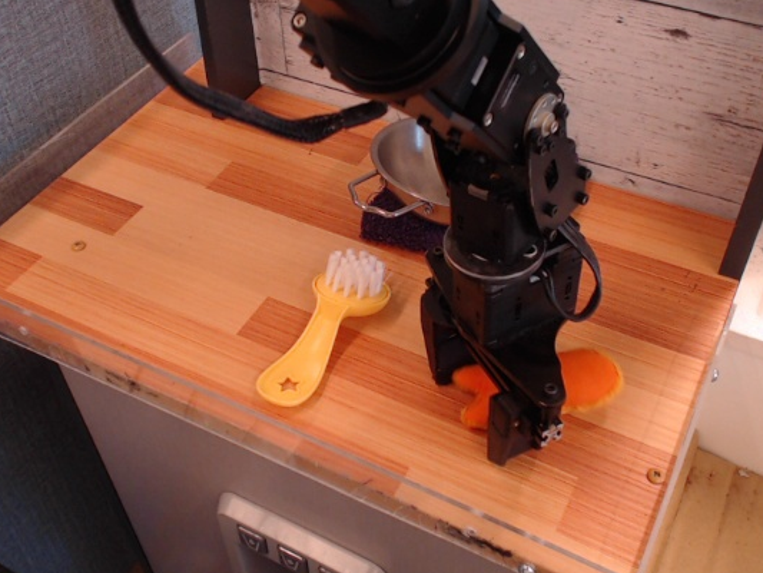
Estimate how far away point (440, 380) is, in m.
0.43
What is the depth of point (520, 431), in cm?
36.7
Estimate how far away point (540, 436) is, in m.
0.35
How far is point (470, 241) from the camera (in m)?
0.34
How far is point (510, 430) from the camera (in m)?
0.36
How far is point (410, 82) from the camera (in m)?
0.23
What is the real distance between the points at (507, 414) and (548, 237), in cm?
7.8
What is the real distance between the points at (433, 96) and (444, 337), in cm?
18.2
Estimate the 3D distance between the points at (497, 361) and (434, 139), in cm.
9.8
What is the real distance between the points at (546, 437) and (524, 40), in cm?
16.8
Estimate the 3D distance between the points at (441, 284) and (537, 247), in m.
0.06
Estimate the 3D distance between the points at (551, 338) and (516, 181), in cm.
8.1
